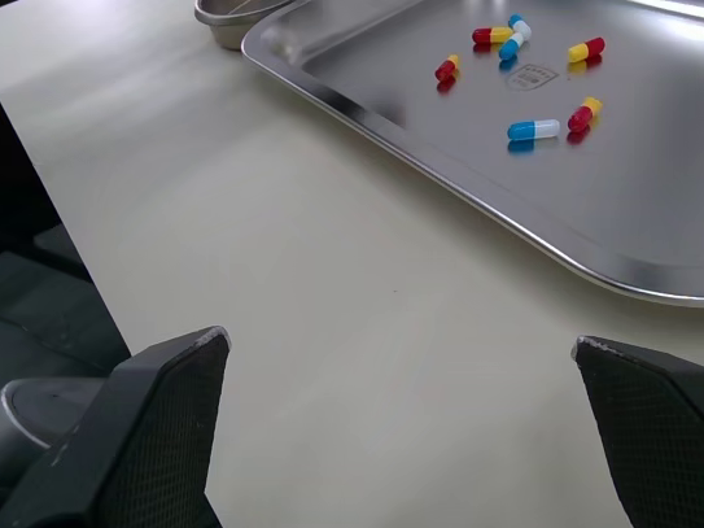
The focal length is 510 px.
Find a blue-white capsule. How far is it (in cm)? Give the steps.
Position in the image: (527, 130)
Edge pixels: (507, 132), (559, 128)
Size in pixels = sqrt((559 - 507)**2 + (132 - 128)**2) = 52 px
Physical size ~ 2.2 cm
Depth = focal length * physical size / size in pixels = 510 * 2.2 / 52 = 21.6 cm
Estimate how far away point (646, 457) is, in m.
0.08
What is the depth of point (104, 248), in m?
0.24
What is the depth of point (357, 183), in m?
0.23
